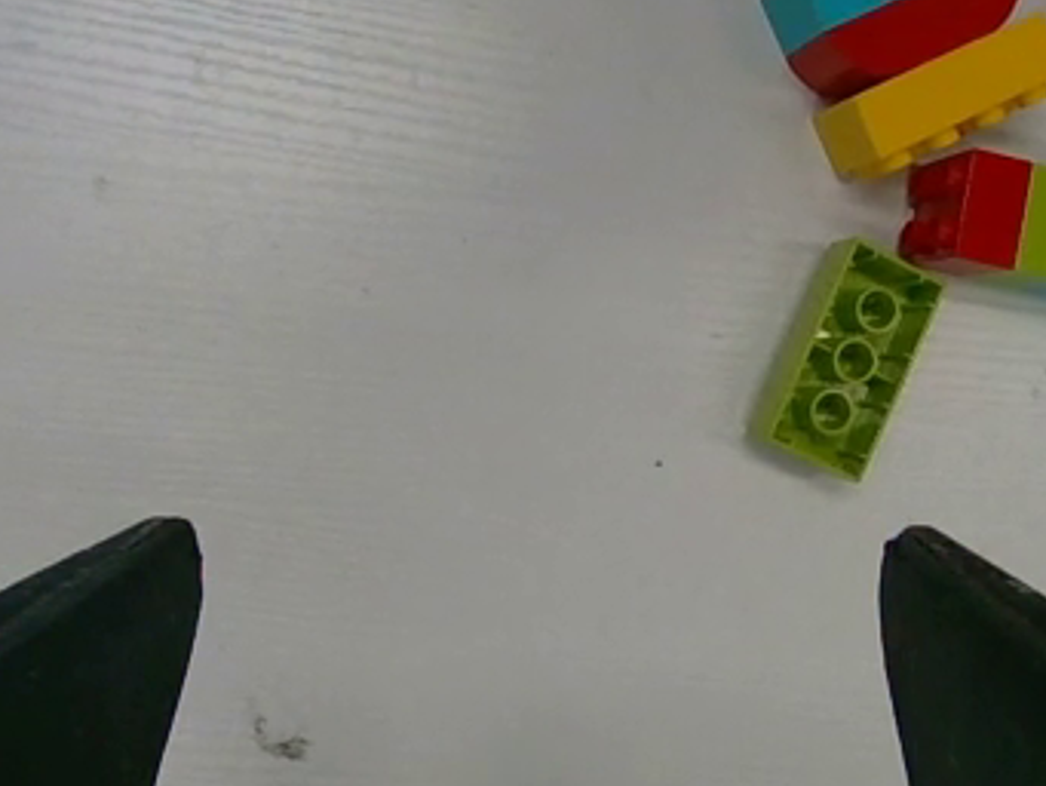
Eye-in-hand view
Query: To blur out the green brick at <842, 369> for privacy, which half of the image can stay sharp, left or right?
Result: left
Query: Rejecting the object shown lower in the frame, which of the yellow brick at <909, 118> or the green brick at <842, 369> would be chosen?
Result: the yellow brick
